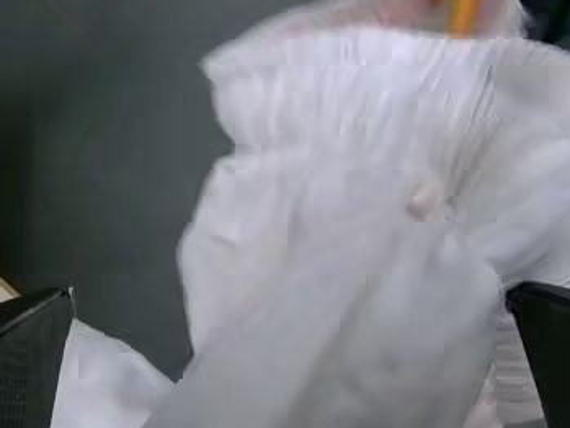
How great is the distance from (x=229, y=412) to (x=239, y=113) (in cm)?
7.2

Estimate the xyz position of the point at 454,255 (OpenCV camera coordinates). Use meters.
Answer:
(0.026, 0.007, 0.102)

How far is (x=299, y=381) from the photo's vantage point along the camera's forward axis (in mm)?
97

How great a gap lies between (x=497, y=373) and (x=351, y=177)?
0.044m

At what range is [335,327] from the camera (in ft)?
0.329

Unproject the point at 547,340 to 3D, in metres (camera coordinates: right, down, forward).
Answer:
(0.038, 0.018, 0.095)

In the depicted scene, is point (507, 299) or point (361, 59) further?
point (361, 59)

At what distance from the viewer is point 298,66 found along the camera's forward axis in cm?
14.1

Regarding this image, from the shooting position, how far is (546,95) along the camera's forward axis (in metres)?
0.121

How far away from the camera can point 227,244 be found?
0.439ft

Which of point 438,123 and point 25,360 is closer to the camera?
point 25,360

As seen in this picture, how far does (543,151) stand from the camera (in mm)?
113

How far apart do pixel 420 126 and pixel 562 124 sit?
24 mm

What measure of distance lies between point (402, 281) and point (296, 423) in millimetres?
27

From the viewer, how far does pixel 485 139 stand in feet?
0.388

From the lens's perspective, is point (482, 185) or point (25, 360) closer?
point (25, 360)

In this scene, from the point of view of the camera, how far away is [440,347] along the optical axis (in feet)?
0.324

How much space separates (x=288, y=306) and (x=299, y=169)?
3.5 centimetres

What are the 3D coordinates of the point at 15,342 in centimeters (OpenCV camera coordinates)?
(-3.4, 1.6, 7.7)

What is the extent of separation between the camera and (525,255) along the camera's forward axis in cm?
10.7
